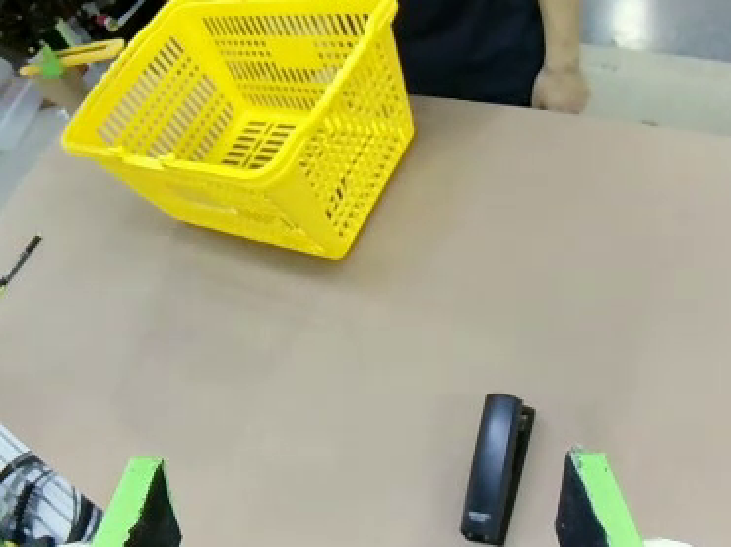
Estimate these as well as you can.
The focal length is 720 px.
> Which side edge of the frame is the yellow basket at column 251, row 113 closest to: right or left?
left
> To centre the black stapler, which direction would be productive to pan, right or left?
right
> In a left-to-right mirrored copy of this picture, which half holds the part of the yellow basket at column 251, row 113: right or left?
right
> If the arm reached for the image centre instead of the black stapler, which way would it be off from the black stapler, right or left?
left
